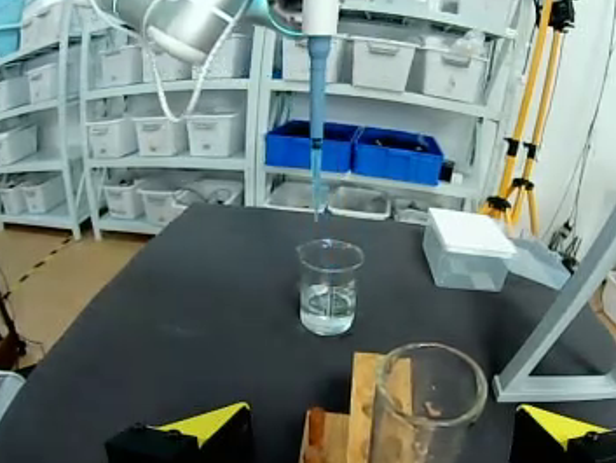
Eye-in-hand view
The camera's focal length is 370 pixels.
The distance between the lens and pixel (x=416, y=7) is 1.436 meters.
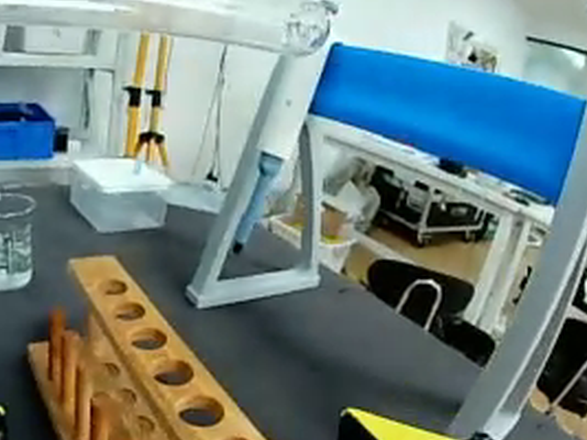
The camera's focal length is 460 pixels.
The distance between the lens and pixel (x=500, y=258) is 1.745 meters.
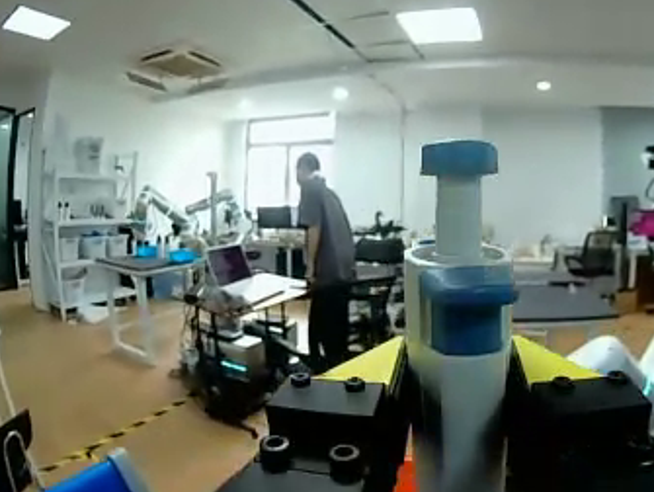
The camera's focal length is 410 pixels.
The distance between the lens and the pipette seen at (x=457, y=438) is 0.081 meters.
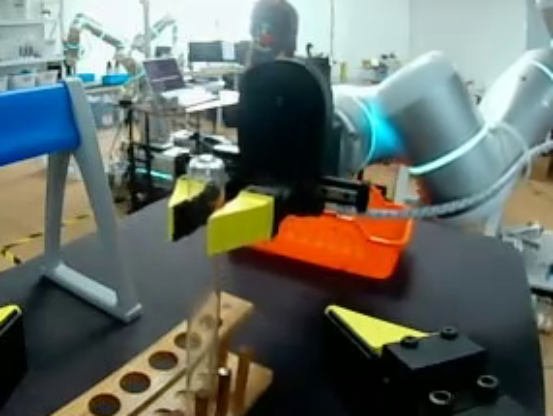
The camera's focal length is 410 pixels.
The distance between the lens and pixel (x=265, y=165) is 0.300 meters.
